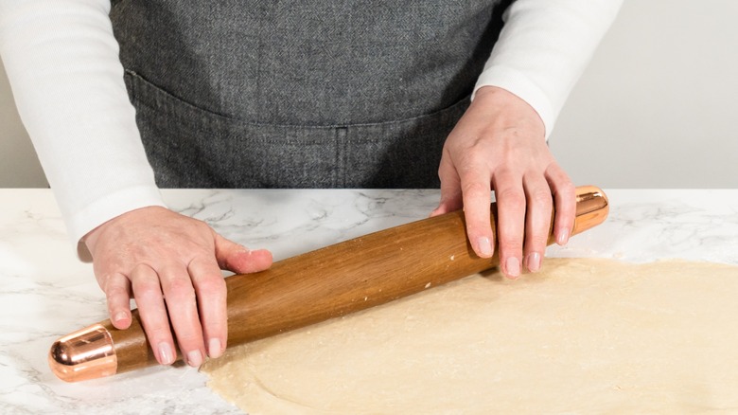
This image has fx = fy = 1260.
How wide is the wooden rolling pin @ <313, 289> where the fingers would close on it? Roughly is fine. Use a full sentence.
In reality, the wooden rolling pin @ <313, 289> is 5 cm wide.
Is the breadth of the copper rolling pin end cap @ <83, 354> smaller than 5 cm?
Yes
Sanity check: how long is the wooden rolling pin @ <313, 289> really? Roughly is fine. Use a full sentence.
End to end, the wooden rolling pin @ <313, 289> spans about 46 cm.
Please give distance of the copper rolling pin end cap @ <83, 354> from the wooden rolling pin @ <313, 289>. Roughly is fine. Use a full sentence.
The vector from the copper rolling pin end cap @ <83, 354> to the wooden rolling pin @ <313, 289> has a length of 18 cm.
